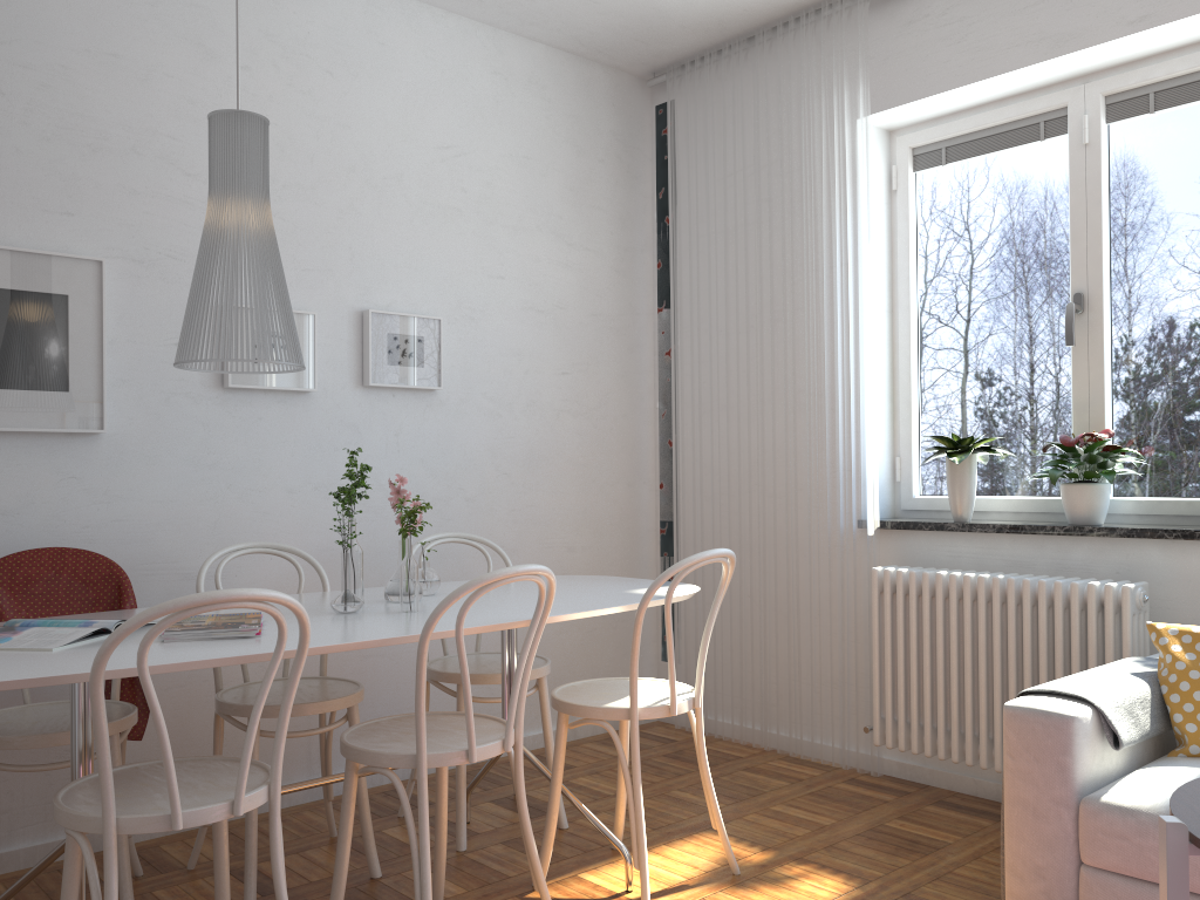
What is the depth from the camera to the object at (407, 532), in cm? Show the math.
Edges: (406, 478), (402, 608)
Physical size parallel to the image plane ≈ 35.6 cm
Size in the image = sqrt((406 - 402)^2 + (608 - 478)^2) = 130 px
Focal length ≈ 1040 px
Depth = focal length * physical size / size in the image = 1040 * 35.6 / 130 = 284.8 cm
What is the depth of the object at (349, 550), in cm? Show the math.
Edges: (348, 503), (348, 613)
Physical size parallel to the image plane ≈ 27.7 cm
Size in the image = 613 - 503 = 110 px
Depth = focal length * physical size / size in the image = 1040 * 27.7 / 110 = 261.9 cm
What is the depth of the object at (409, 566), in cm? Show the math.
Edges: (412, 495), (400, 609)
Physical size parallel to the image plane ≈ 28.8 cm
Size in the image = sqrt((412 - 400)^2 + (609 - 495)^2) = 115 px
Depth = focal length * physical size / size in the image = 1040 * 28.8 / 115 = 260.5 cm
